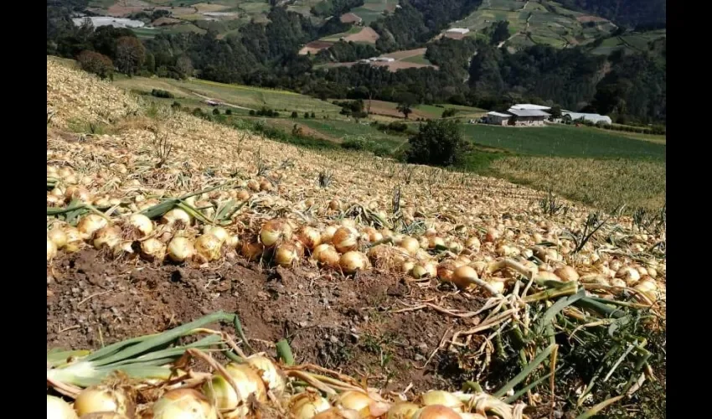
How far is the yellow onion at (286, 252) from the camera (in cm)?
273.8
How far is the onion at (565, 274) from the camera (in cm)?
316.4
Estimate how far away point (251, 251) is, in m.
2.908
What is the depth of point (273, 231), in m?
2.824
